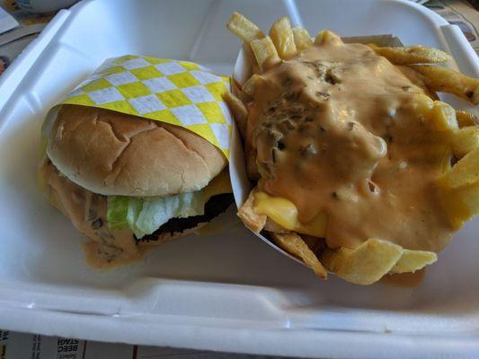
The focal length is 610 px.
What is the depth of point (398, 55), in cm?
38.5
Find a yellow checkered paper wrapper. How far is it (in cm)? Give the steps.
Location: (162, 94)
Opposite edges: (88, 78), (228, 110)
Apparent size = sqrt((228 - 88)**2 + (110 - 78)**2) = 144 px
Actual size ~ 8.6 cm
Depth = focal length * actual size / apparent size = 610 * 8.6 / 144 = 36.4 cm
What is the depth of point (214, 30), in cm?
50.2
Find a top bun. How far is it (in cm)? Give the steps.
Location: (129, 153)
Opposite edges: (48, 139), (221, 170)
Apparent size = sqrt((221 - 48)**2 + (170 - 139)**2) = 176 px
Actual size ~ 9.7 cm
Depth = focal length * actual size / apparent size = 610 * 9.7 / 176 = 33.6 cm
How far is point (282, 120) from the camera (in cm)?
34.2
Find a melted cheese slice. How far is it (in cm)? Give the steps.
Location: (288, 214)
Opposite edges: (254, 199), (325, 232)
Apparent size = sqrt((325 - 254)**2 + (232 - 199)**2) = 78 px
Actual size ~ 4.1 cm
Depth = focal length * actual size / apparent size = 610 * 4.1 / 78 = 32.1 cm
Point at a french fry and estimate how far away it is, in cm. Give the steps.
Location: (412, 55)
Opposite edges: (368, 44), (451, 57)
Apparent size = sqrt((451 - 368)**2 + (57 - 44)**2) = 84 px
Actual size ~ 5.3 cm
Depth = focal length * actual size / apparent size = 610 * 5.3 / 84 = 38.5 cm
